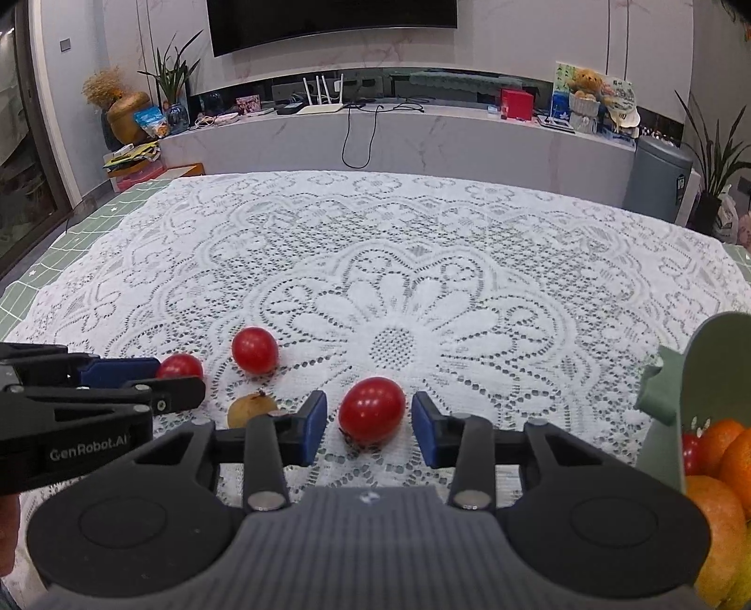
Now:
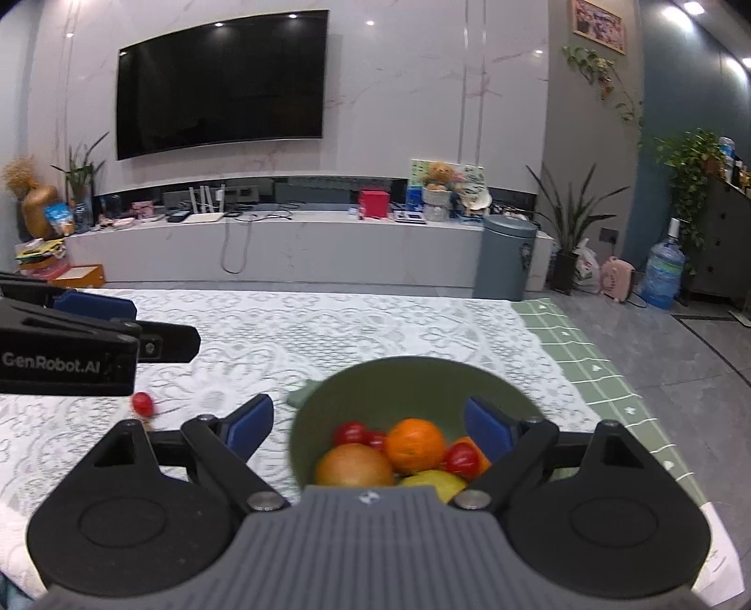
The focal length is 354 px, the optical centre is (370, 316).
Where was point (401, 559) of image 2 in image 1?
on the gripper
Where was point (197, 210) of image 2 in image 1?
[313, 101]
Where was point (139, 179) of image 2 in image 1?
[242, 73]
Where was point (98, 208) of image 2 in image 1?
[196, 107]
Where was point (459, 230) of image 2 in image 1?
[609, 146]
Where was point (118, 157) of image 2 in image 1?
[216, 54]
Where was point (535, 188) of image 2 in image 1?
[683, 118]
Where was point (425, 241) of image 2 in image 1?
[573, 152]
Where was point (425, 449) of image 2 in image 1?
out of view
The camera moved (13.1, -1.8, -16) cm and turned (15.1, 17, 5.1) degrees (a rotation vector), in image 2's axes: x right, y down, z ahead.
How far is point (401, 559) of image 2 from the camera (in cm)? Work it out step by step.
Match in image 1: it moves with the camera, so can't triangulate
Depth ≈ 4.2 cm
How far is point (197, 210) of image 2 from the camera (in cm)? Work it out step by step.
Match in image 1: (313, 101)
Lens distortion: too large to triangulate
Depth ≈ 169.9 cm
